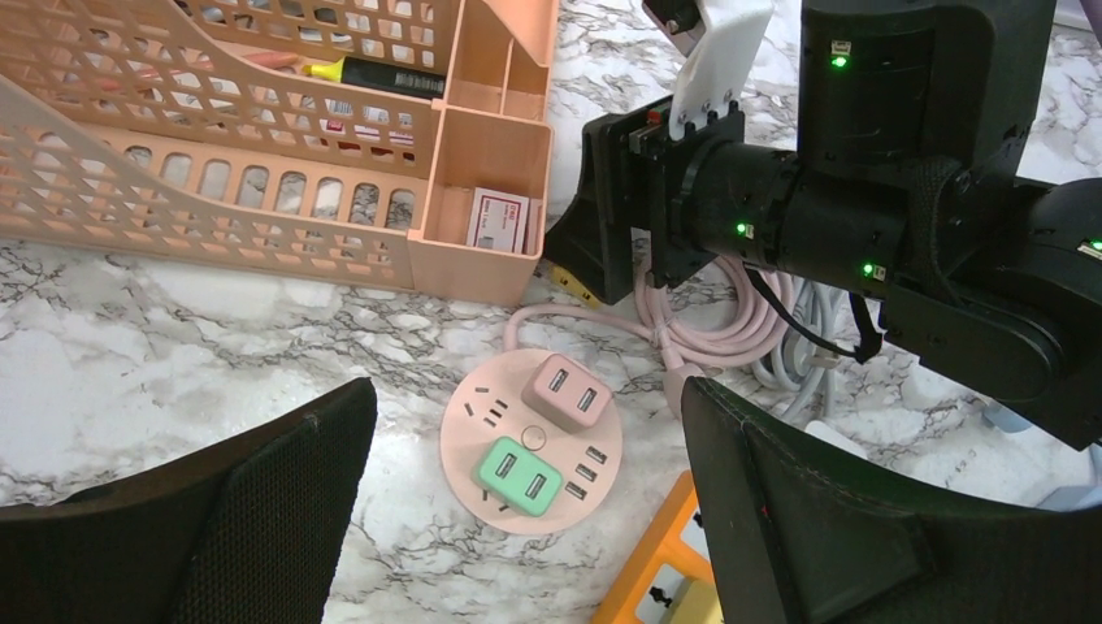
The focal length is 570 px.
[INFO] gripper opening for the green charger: 0.026 metres.
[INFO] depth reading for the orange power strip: 0.319 metres.
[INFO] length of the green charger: 0.040 metres.
